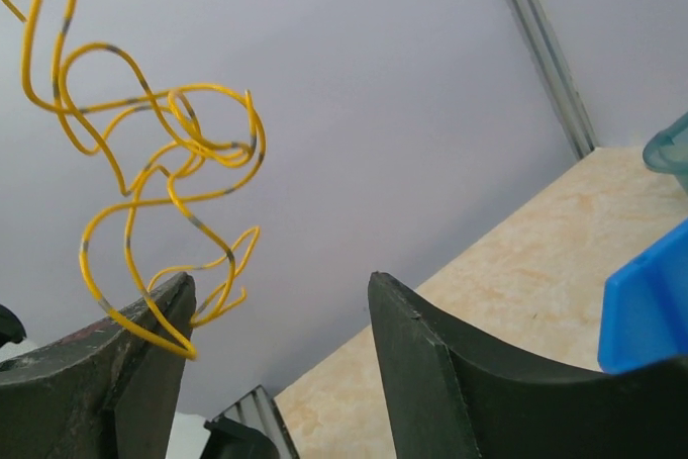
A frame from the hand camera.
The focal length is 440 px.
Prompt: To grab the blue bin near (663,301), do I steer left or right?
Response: right

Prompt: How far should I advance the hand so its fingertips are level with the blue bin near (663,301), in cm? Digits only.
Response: 8.7

